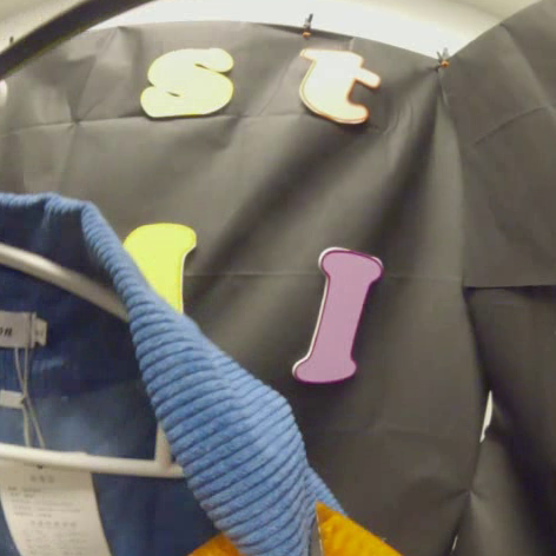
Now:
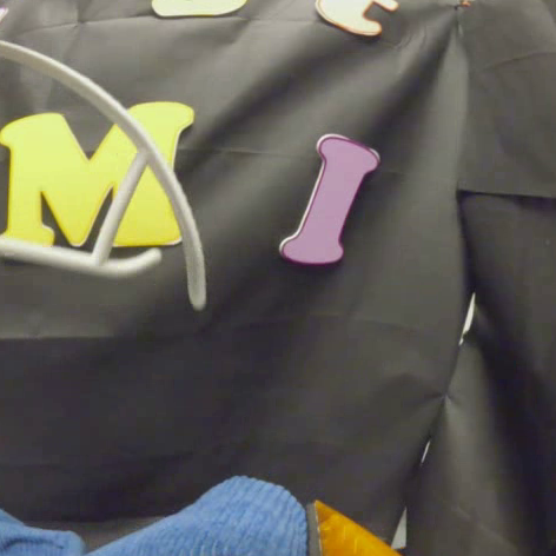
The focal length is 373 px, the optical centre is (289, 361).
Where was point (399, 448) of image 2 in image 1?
[429, 545]
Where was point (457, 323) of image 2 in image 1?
[476, 421]
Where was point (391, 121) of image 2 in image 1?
[390, 219]
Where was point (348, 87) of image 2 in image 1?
[344, 188]
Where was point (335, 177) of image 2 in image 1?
[340, 293]
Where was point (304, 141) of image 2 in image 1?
[307, 257]
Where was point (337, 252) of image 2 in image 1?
[350, 368]
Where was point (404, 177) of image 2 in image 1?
[409, 280]
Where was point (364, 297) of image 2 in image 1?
[382, 408]
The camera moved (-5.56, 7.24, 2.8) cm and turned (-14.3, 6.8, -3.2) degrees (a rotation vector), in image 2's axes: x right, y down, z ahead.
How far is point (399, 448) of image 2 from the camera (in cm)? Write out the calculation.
Same point in image 1: (429, 545)
Lens distortion: too large to triangulate
Depth by eye ~ 88.8 cm
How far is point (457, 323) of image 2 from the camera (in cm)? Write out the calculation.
Same point in image 1: (476, 421)
Lens distortion: too large to triangulate
Depth by eye ~ 77.8 cm
